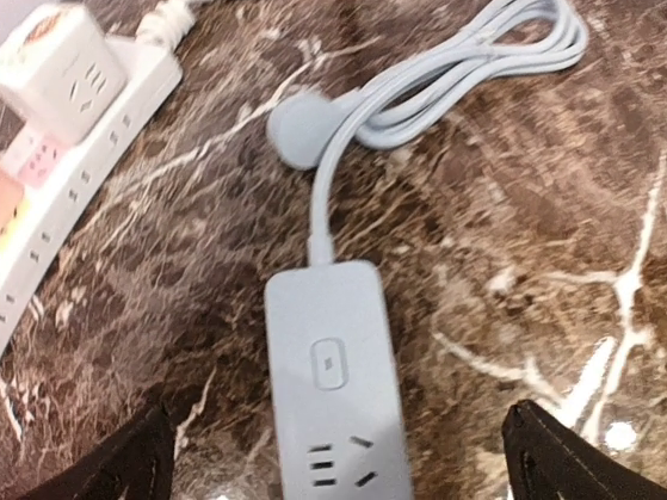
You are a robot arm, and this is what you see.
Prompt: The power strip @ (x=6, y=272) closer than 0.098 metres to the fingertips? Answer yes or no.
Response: No.

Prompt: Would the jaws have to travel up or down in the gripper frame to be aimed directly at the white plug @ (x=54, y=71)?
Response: Up.

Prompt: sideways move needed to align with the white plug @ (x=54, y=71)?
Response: 0.141 metres to the left.

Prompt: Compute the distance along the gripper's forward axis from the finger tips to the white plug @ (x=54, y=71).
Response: ~0.112 metres.

